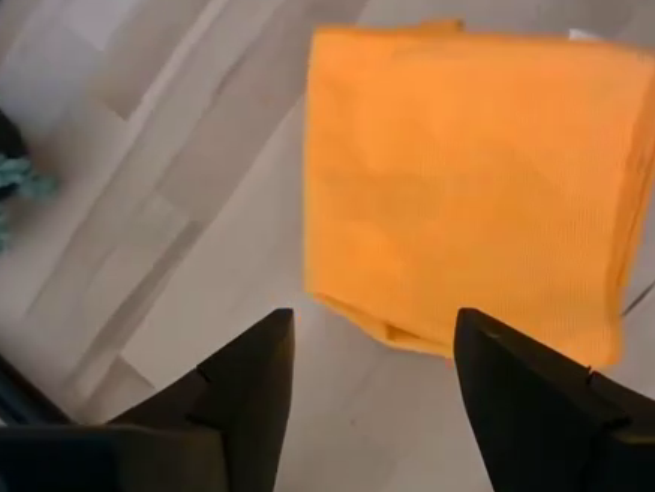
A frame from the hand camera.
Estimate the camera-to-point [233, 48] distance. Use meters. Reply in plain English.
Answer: The z-distance from the camera to point [233, 48] is 0.330 m.
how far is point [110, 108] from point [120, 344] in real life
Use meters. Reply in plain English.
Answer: Point [120, 344] and point [110, 108] sit about 0.165 m from each other.
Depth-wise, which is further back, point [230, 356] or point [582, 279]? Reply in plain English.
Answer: Measured from the camera, the farther of point [230, 356] and point [582, 279] is point [582, 279].
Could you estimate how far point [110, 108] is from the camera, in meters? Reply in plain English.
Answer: The depth of point [110, 108] is 0.344 m.
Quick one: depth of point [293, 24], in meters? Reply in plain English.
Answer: Point [293, 24] is at a depth of 0.323 m.
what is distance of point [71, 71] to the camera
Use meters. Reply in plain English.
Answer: The distance from the camera to point [71, 71] is 0.352 m.
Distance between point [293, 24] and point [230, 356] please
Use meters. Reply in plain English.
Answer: Taking depth into account, point [293, 24] and point [230, 356] are 0.293 m apart.
